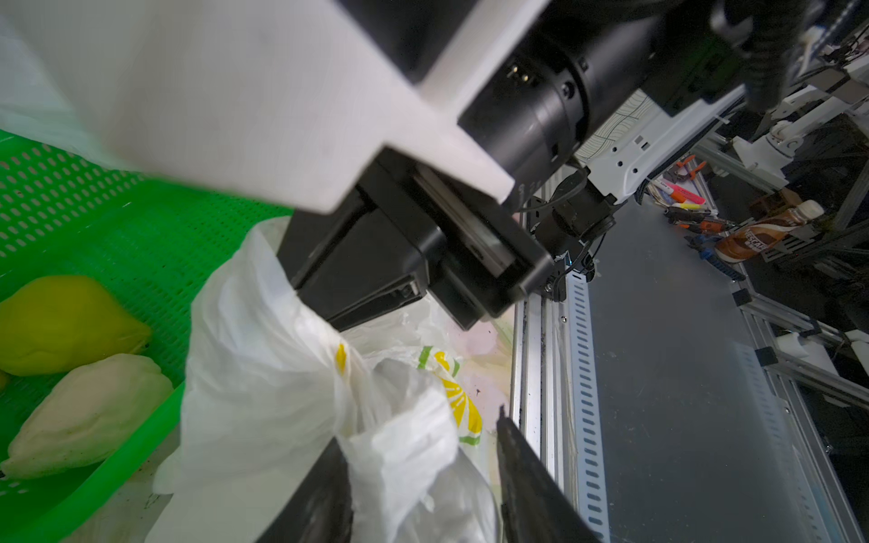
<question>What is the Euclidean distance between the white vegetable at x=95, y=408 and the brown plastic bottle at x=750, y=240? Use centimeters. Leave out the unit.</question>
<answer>104.2</answer>
